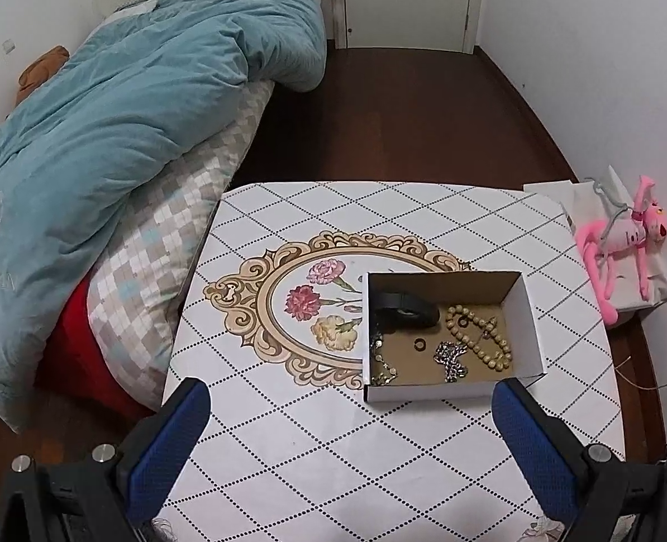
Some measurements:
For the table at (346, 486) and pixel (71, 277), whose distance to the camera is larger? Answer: Pixel (71, 277).
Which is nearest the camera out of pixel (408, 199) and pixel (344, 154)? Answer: Pixel (408, 199).
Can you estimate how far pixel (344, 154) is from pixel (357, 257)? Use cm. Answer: 91.0cm.
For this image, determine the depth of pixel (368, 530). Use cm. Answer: 26.2cm.
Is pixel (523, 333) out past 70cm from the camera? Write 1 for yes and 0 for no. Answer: 0
